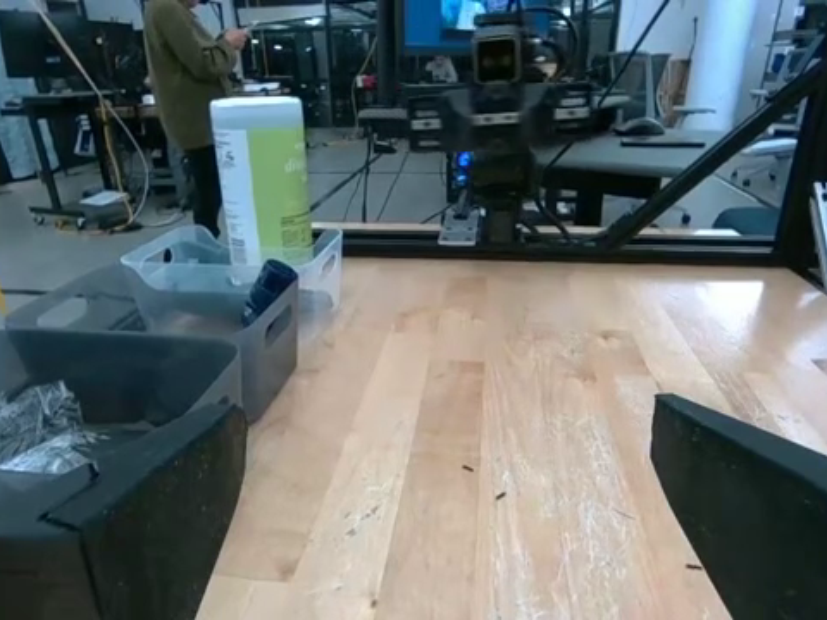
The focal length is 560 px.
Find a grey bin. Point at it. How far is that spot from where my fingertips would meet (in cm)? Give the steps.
Where the fingertips would meet: at (447, 413), depth ~ 11.0 cm
Grey bin: at (90, 307), depth ~ 49.9 cm
Forward = object depth - fingertip depth = 49.9 - 11.0 = 38.9 cm
Right of the fingertips ~ -28.5 cm
Down from the fingertips ~ -2.7 cm
Straight-line distance = sqrt(forward**2 + right**2 + down**2) = sqrt(38.9**2 + (-28.5)**2 + (-2.7)**2) = 48.3 cm
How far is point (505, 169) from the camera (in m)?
0.700
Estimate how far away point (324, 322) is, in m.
0.583
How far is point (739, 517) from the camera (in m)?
0.082
